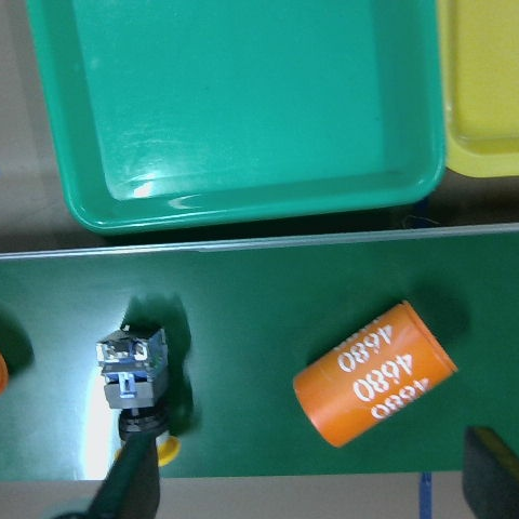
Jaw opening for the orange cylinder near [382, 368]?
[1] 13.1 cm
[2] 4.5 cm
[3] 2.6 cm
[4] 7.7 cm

2

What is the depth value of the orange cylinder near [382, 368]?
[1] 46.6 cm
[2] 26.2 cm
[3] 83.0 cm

2

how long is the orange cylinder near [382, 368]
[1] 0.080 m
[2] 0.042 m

1

